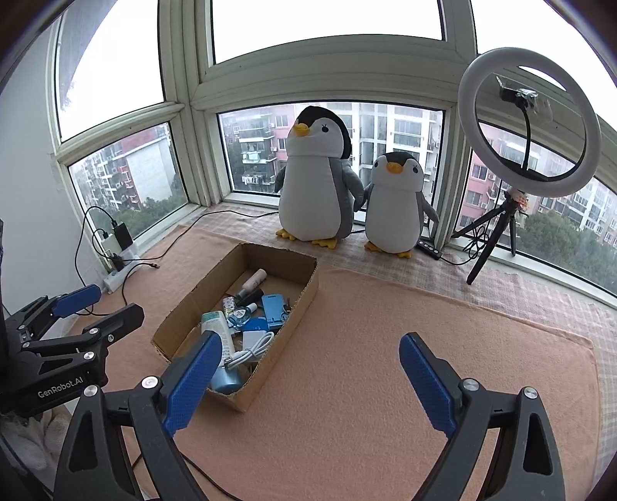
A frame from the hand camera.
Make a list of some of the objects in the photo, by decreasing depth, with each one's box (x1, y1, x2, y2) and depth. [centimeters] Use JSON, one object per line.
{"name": "black power adapter", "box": [113, 222, 133, 250], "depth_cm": 48.4}
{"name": "penguin plush toy", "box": [275, 106, 364, 249], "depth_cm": 47.2}
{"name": "black power adapter", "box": [108, 253, 125, 272], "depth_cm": 46.2}
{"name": "white power strip", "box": [103, 243, 144, 294], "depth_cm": 45.1}
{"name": "brown cardboard box", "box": [152, 243, 318, 412], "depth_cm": 43.5}
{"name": "penguin plush toy", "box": [364, 152, 439, 258], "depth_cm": 42.6}
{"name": "white bottle", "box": [235, 269, 267, 301], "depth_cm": 41.2}
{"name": "blue bottle", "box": [228, 303, 258, 328], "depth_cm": 35.7}
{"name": "black tripod", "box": [452, 191, 519, 285], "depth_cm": 33.5}
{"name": "coiled white cable", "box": [224, 331, 275, 369], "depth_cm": 29.7}
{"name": "white bottle", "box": [201, 311, 243, 395], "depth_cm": 26.4}

